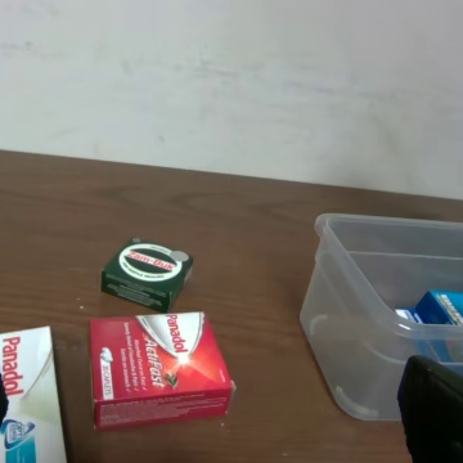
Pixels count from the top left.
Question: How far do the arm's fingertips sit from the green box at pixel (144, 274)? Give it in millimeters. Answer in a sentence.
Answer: Measured from the fingertips, the green box at pixel (144, 274) is 266 millimeters away.

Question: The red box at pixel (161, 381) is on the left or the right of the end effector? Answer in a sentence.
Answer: Relative to my fingers, the red box at pixel (161, 381) is on my left.

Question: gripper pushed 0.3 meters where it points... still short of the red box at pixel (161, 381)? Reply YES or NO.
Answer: NO

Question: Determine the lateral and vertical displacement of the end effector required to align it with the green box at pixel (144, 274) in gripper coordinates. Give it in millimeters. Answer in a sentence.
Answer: It's 41 millimeters to the left and 117 millimeters down in the gripper's frame.

